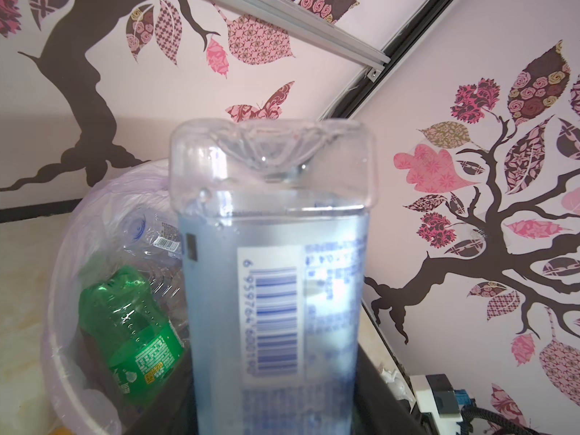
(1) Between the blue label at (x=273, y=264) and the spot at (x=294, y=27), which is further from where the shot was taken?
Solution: The spot at (x=294, y=27).
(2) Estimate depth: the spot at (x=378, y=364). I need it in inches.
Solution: Approx. 27.4 inches.
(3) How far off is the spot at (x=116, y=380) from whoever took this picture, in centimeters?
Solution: Approx. 20.9 centimeters.
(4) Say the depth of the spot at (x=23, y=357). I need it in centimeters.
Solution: Approx. 30.7 centimeters.
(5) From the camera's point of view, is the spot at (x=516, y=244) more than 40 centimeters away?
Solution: Yes.
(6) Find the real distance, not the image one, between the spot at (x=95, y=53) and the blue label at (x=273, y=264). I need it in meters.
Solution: Approx. 0.402 meters.
